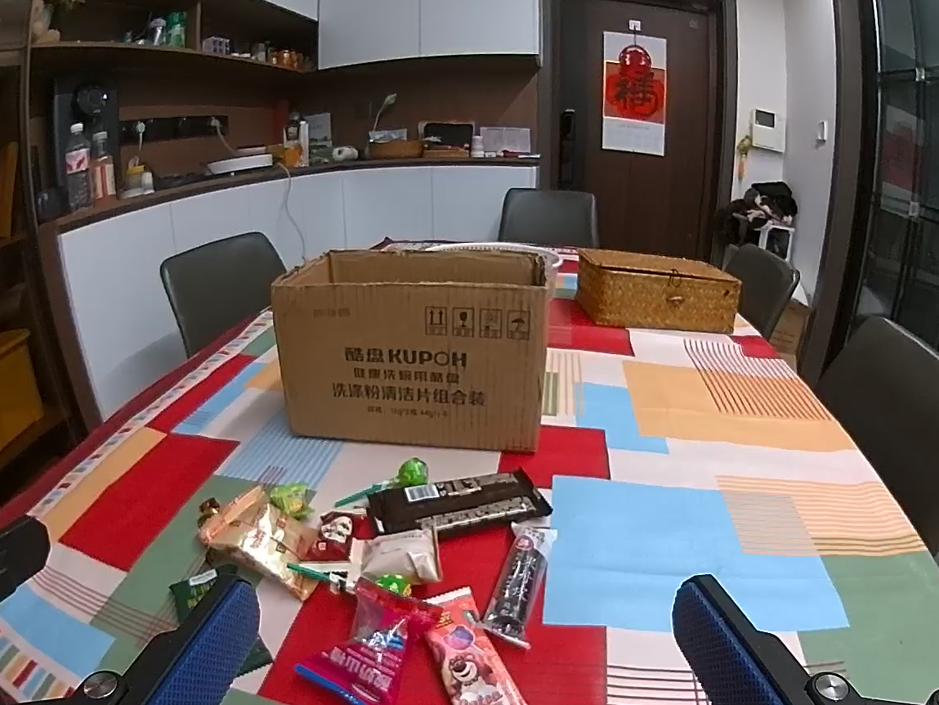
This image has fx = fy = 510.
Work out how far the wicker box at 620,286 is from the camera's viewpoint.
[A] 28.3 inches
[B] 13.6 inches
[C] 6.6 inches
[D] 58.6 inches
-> A
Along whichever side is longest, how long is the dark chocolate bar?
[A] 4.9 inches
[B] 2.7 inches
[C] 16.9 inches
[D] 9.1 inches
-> A
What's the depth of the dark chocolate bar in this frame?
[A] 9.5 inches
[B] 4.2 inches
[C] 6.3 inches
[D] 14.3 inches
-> D
